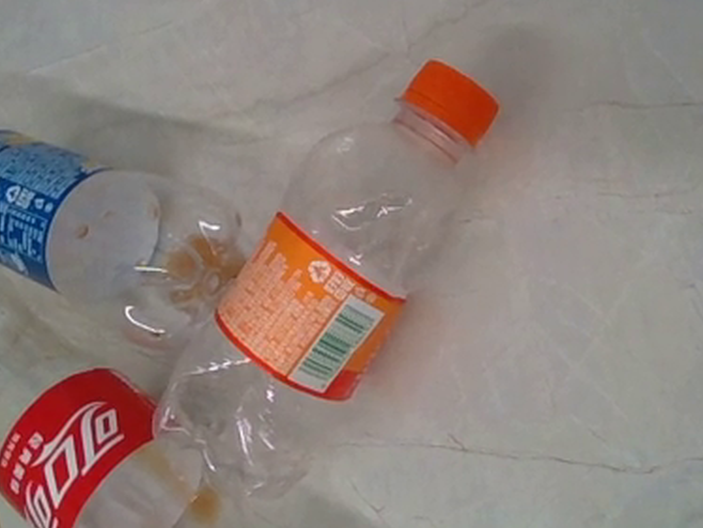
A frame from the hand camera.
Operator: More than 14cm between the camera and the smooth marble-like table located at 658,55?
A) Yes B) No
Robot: A
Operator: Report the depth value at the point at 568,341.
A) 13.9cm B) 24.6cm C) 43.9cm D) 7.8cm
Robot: B
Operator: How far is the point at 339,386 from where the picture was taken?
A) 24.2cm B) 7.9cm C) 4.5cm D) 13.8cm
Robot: A
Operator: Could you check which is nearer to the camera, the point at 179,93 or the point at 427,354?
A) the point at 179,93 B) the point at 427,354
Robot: B
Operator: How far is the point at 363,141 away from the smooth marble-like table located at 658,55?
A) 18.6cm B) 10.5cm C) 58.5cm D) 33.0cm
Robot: B
